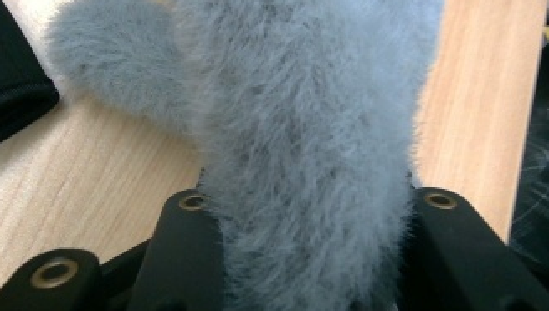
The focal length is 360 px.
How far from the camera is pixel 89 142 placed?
120 mm

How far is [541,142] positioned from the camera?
0.896 feet

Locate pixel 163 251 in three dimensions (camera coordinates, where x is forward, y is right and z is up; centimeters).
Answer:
(6.4, -2.0, -1.7)

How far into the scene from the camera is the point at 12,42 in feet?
0.347

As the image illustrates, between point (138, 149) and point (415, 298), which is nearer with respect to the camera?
point (415, 298)

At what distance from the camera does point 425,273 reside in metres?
0.067

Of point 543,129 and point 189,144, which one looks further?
point 543,129

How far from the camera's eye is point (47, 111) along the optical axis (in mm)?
113

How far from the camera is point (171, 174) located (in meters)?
0.127

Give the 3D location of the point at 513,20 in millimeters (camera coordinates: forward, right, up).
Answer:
(207, 137, 77)

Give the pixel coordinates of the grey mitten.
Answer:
(302, 102)

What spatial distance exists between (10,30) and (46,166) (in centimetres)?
4.2

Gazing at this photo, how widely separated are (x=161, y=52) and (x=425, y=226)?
0.090 m

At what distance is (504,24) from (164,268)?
0.227 m

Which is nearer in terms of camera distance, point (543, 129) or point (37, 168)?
point (37, 168)

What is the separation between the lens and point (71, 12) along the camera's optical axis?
0.114m

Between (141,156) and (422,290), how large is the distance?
0.316ft

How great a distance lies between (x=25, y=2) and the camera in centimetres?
12.1
